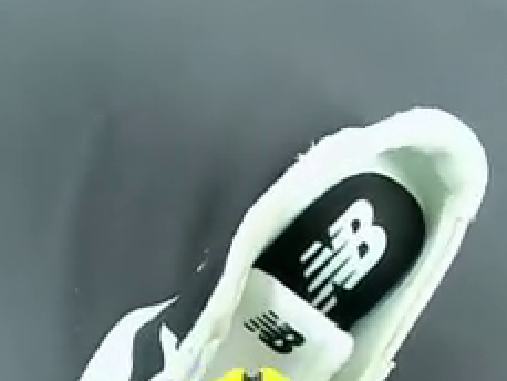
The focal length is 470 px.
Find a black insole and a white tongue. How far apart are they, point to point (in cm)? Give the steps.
Black insole: at (344, 253), depth ≈ 22.6 cm
White tongue: at (282, 335), depth ≈ 16.6 cm
Offset in the image plane ≈ 4.1 cm
Depth offset = 22.6 − 16.6 = 6.0 cm
Distance = √(offset in the image plane² + depth offset²) = √(4.1² + 6.0²) = 7.3 cm
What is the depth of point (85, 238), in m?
0.264
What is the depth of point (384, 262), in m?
0.222
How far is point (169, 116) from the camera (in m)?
0.279
